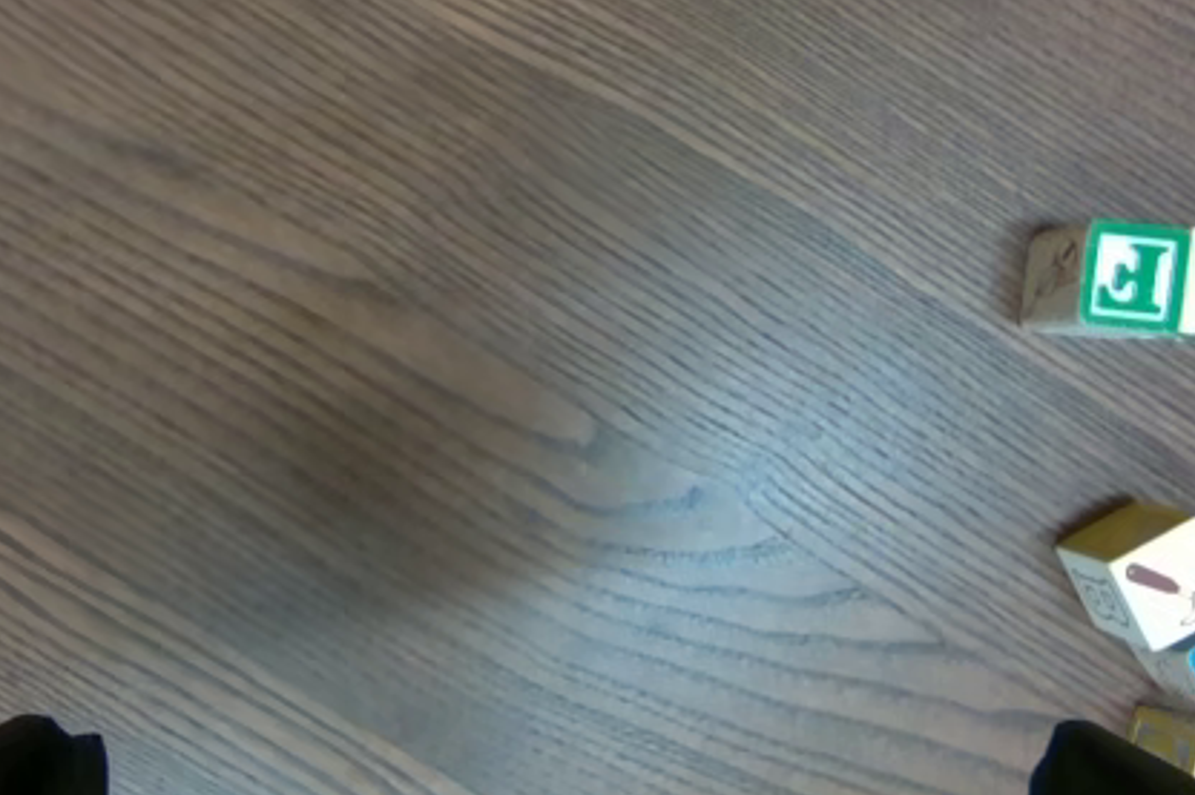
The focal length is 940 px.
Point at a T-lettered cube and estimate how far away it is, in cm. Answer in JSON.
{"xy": [1144, 561], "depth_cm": 27.0}
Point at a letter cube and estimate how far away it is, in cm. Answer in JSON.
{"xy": [1124, 279], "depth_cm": 26.3}
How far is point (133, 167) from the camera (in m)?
0.287
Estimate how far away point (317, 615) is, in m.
0.297
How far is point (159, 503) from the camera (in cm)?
29.3
